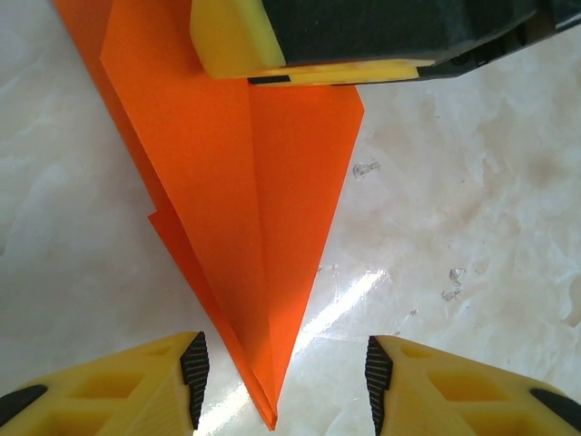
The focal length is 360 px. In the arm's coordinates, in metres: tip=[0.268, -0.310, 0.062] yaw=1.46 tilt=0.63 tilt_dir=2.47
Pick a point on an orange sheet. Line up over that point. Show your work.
Orange sheet: pixel (241, 163)
Going straight down, the gripper lands at: (244, 319)
Offset right in the picture ~ -0.003 m
Offset up in the picture ~ 0.058 m
Picture right, in the arm's axes = (cos(yaw), sin(yaw)) = (cos(1.46), sin(1.46)) = (0.111, 0.994)
Picture up, in the arm's axes = (-sin(yaw), cos(yaw)) = (-0.994, 0.111)
Move = offset right * picture right + offset up * picture up = -0.003 * (0.111, 0.994) + 0.058 * (-0.994, 0.111) = (-0.058, 0.003) m
Target = tip + move = (0.268, -0.310) + (-0.058, 0.003) = (0.210, -0.307) m
Distance to move = sqrt((-0.058)**2 + 0.003**2) = 0.058 m
Lined up before the move (within 0.02 m)? 0.058 >= 0.02, so no
